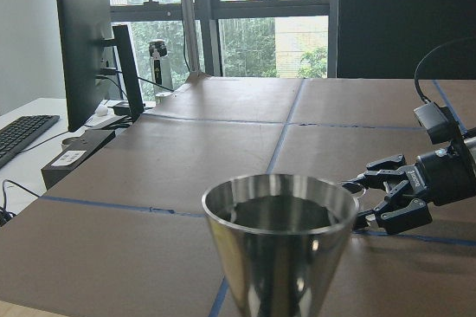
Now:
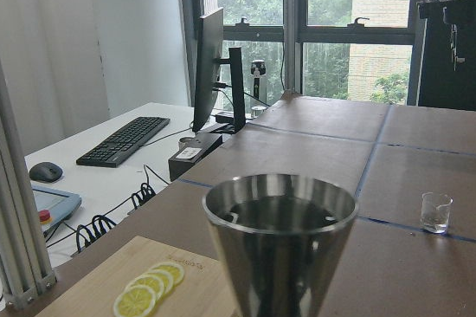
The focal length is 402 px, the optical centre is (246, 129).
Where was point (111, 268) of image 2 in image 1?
out of view
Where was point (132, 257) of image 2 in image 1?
out of view
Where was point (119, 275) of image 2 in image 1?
out of view
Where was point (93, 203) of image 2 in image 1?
out of view
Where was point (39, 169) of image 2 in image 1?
out of view
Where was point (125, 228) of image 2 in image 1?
out of view
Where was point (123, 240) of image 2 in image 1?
out of view
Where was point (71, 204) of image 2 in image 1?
out of view
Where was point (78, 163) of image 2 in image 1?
out of view
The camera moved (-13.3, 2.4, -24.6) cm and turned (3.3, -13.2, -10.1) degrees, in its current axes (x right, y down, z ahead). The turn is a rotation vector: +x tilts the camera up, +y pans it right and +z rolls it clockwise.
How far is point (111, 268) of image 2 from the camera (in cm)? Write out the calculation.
Match in image 1: out of view, so can't triangulate
Depth by eye ≈ 63.0 cm
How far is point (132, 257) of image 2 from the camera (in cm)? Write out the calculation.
Match in image 1: out of view, so can't triangulate
Depth by eye ≈ 65.4 cm
